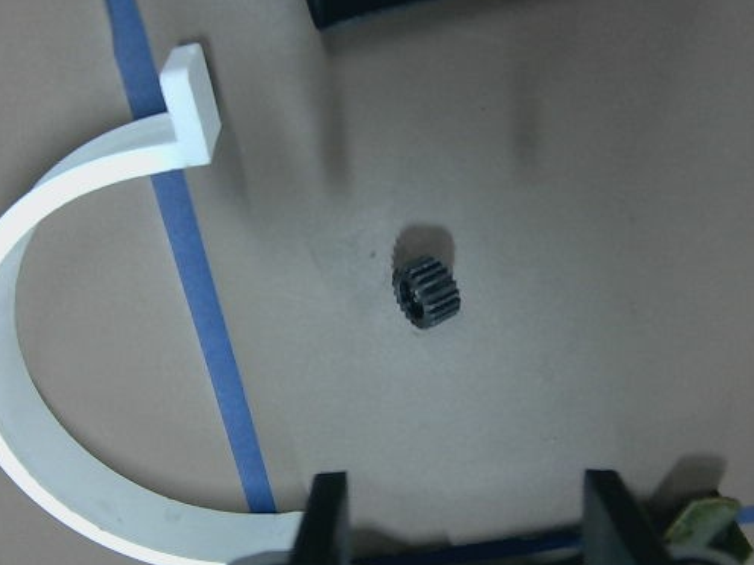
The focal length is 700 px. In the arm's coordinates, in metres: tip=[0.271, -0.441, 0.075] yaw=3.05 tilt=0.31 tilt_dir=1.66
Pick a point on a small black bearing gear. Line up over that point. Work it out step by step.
Small black bearing gear: pixel (427, 295)
Where the gripper would land: (432, 324)
Error right in the image ≈ -0.003 m
Error up in the image ≈ 0.019 m
Image right, in the arm's axes = (cos(yaw), sin(yaw)) = (cos(3.05), sin(3.05)) = (-0.996, 0.091)
Image up, in the arm's axes = (-sin(yaw), cos(yaw)) = (-0.091, -0.996)
Move = error right × image right + error up × image up = -0.003 × (-0.996, 0.091) + 0.019 × (-0.091, -0.996) = (0.001, -0.019) m
New position = tip + move = (0.271, -0.441) + (0.001, -0.019) = (0.272, -0.460) m
Length of the move = √(0.001² + (-0.019)²) = 0.019 m
Lined up already (within 0.02 m)? 0.019 < 0.02, so yes
